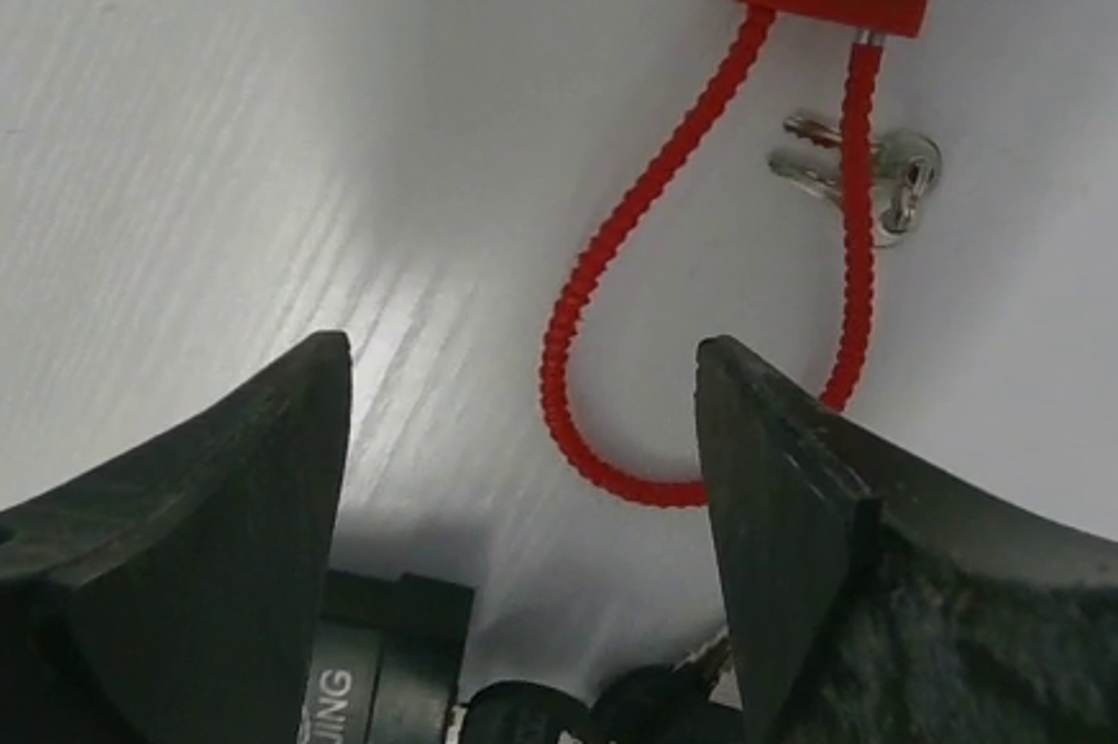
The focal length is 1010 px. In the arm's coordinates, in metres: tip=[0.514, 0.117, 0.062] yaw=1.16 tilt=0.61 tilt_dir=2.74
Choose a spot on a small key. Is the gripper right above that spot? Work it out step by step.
Small key: pixel (525, 732)
Going straight down, the gripper lands at: (525, 251)
Error right in the image ≈ 0.000 m
Error up in the image ≈ -0.100 m
Image right, in the arm's axes = (cos(yaw), sin(yaw)) = (cos(1.16), sin(1.16)) = (0.399, 0.917)
Image up, in the arm's axes = (-sin(yaw), cos(yaw)) = (-0.917, 0.399)
Move = error right × image right + error up × image up = 0.000 × (0.399, 0.917) + (-0.100) × (-0.917, 0.399) = (0.092, -0.040) m
New position = tip + move = (0.514, 0.117) + (0.092, -0.040) = (0.606, 0.077) m
Length of the move = √(0.092² + (-0.040)²) = 0.100 m
Lined up (within 0.02 m)? 0.100 ≥ 0.02, so no
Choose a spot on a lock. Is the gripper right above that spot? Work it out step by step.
Lock: pixel (390, 648)
Going straight down, the gripper lands at: (525, 251)
Error right in the image ≈ -0.027 m
Error up in the image ≈ -0.076 m
Image right, in the arm's axes = (cos(yaw), sin(yaw)) = (cos(1.16), sin(1.16)) = (0.399, 0.917)
Image up, in the arm's axes = (-sin(yaw), cos(yaw)) = (-0.917, 0.399)
Move = error right × image right + error up × image up = -0.027 × (0.399, 0.917) + (-0.076) × (-0.917, 0.399) = (0.059, -0.055) m
New position = tip + move = (0.514, 0.117) + (0.059, -0.055) = (0.573, 0.062) m
Length of the move = √(0.059² + (-0.055)²) = 0.081 m
Lined up (within 0.02 m)? 0.081 ≥ 0.02, so no
